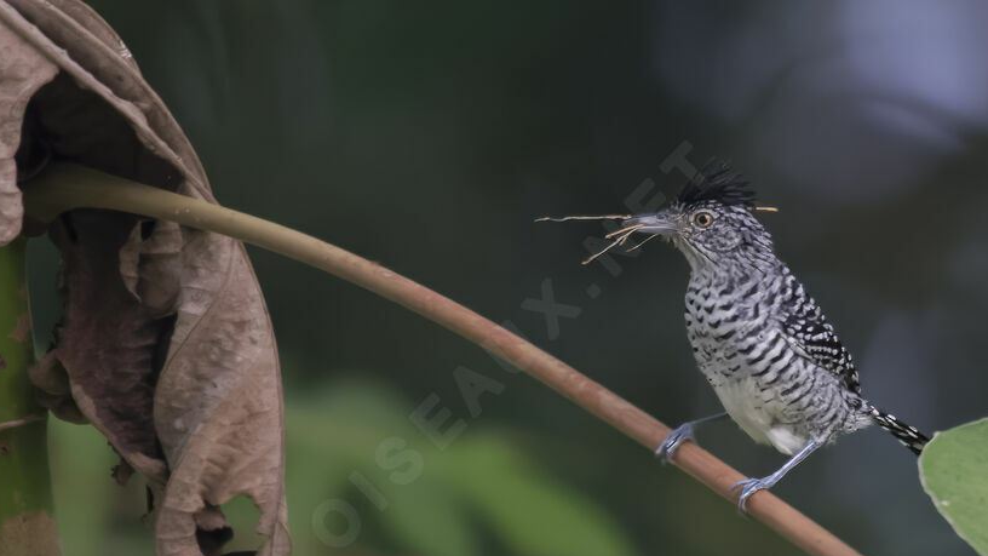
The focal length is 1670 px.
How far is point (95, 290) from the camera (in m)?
0.576
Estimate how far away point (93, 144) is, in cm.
55.9
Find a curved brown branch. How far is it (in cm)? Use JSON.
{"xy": [501, 343], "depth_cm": 51.2}
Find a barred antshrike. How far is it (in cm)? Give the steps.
Location: (759, 331)
Endpoints: (684, 187), (821, 445)
Size in the image = sqrt((821 - 684)^2 + (445 - 187)^2) = 292 px
Actual size ≈ 12.5 cm
Depth = focal length * actual size / size in the image = 1670 * 12.5 / 292 = 71.5 cm
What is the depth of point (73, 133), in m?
0.555
